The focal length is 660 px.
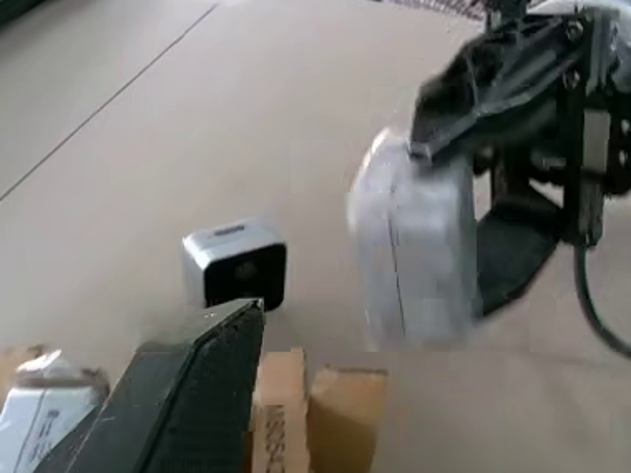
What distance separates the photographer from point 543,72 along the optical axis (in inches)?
6.44

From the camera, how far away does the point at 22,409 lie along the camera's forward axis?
193mm

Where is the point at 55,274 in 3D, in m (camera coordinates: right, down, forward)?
(-0.117, 0.018, 0.313)

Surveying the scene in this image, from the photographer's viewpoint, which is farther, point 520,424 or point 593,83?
point 520,424

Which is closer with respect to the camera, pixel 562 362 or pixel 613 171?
pixel 613 171

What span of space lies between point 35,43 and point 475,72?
1.505 feet

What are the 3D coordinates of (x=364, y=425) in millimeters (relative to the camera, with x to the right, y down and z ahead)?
(17, 64, 217)

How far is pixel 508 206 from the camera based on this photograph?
0.207m

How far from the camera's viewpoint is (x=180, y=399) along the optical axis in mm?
71

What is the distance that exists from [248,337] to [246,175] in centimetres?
30.5

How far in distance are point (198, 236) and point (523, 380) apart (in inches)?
6.01

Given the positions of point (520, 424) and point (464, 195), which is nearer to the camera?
point (464, 195)

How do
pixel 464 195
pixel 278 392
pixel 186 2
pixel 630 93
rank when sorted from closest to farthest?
pixel 464 195
pixel 630 93
pixel 278 392
pixel 186 2

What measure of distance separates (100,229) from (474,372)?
0.198m

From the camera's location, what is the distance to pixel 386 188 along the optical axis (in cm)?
14.0

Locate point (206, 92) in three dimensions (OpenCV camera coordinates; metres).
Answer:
(-0.076, -0.103, 0.487)

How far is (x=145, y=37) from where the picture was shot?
56.0 cm

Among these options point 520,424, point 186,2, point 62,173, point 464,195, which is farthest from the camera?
point 186,2

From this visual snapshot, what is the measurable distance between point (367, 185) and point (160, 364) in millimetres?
76

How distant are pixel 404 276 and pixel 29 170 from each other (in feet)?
0.994

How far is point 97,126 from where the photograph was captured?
17.02 inches

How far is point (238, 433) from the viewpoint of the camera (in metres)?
0.090

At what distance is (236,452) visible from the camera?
8.8 cm
